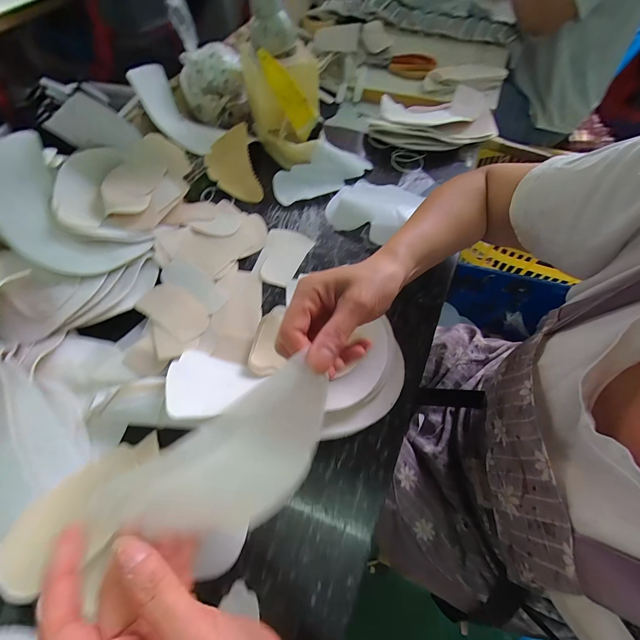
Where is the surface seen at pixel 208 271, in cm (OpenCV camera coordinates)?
(-14.2, -6.2, 38.0)

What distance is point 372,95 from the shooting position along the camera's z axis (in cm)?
66.5

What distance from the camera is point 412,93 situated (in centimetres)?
63.4

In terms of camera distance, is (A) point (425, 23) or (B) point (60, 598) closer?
(B) point (60, 598)

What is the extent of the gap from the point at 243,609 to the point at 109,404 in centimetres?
21.2

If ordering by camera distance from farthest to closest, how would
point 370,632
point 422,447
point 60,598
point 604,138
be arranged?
1. point 604,138
2. point 370,632
3. point 422,447
4. point 60,598

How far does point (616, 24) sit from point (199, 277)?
3.374 feet

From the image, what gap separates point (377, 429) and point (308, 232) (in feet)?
0.94

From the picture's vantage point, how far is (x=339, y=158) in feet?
1.61

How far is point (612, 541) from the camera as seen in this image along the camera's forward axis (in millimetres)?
168

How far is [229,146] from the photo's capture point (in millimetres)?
467

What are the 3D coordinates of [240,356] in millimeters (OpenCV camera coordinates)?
(-90, 41, 337)

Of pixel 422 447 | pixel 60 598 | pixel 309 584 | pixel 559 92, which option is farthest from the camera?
pixel 559 92

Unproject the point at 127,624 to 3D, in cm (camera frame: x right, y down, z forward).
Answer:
(-9.5, 15.1, 14.7)

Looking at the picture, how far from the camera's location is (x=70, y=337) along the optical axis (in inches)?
12.95

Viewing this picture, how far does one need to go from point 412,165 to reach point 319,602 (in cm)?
60.2

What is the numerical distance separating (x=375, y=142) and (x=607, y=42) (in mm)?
633

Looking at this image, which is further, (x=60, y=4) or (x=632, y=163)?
(x=60, y=4)

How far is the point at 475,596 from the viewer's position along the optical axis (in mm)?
347

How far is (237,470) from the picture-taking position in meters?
0.19

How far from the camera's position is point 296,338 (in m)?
0.20

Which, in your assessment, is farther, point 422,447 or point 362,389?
point 422,447

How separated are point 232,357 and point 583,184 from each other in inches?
13.96
